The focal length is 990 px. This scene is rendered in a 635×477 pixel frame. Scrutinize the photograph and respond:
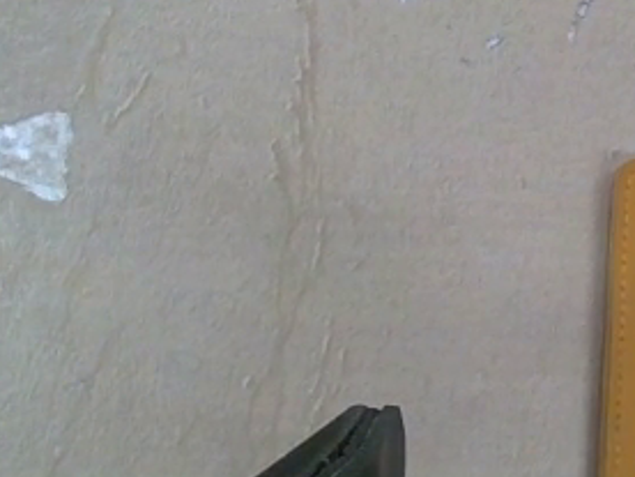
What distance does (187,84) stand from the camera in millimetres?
218

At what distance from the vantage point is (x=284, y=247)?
21.7 cm

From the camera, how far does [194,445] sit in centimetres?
21.2

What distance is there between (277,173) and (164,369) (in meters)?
0.046

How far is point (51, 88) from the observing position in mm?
215

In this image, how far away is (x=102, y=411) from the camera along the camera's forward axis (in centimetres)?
21.0

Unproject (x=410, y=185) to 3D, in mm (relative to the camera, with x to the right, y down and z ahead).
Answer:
(21, -12, 221)

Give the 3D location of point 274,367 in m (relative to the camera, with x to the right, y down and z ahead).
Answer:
(-0.008, 0.027, 0.214)

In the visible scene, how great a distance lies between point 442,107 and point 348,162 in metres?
0.025

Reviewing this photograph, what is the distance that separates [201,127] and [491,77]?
64 millimetres

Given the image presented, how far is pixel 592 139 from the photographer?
227 mm

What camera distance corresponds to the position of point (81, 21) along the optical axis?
0.709 feet

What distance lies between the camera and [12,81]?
0.214 m

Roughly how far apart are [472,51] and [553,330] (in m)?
0.066

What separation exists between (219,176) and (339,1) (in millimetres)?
46

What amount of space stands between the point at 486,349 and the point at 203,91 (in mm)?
81

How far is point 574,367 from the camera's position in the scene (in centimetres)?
22.2

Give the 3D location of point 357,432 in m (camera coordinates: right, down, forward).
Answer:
(0.005, 0.025, 0.130)
